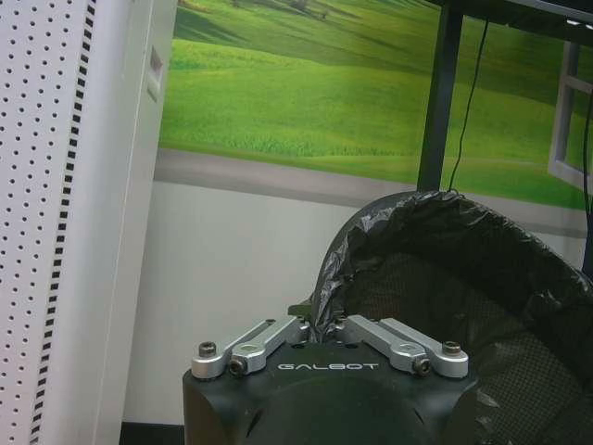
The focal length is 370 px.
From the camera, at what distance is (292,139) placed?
97.3 cm

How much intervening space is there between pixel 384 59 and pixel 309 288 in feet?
2.17

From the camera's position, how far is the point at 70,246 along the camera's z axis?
42.8cm

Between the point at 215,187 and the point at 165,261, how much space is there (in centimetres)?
23.2

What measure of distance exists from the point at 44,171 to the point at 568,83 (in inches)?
52.09

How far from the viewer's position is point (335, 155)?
98.9cm

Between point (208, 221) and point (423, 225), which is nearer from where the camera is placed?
point (423, 225)

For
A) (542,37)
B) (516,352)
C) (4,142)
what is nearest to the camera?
(516,352)

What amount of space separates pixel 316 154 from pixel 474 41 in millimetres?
564

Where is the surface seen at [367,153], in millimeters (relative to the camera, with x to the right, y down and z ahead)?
(191, -207, 1000)

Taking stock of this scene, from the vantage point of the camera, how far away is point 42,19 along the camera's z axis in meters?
0.41

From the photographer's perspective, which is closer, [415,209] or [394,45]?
[415,209]

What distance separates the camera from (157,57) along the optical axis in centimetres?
61.2

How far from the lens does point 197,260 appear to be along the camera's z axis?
954 millimetres

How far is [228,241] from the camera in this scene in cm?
96.2

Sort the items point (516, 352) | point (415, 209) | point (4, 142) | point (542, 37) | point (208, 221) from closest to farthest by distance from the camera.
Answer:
point (415, 209)
point (516, 352)
point (4, 142)
point (208, 221)
point (542, 37)

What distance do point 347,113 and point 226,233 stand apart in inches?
18.07

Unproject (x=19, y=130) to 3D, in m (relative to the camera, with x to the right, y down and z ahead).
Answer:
(-0.313, -0.111, 0.407)

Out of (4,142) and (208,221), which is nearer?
(4,142)

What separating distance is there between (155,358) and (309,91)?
0.81m

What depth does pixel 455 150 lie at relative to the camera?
1031 millimetres

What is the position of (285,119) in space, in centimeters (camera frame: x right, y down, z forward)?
(-3.2, -29.1, 96.9)

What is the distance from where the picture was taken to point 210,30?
36.91 inches
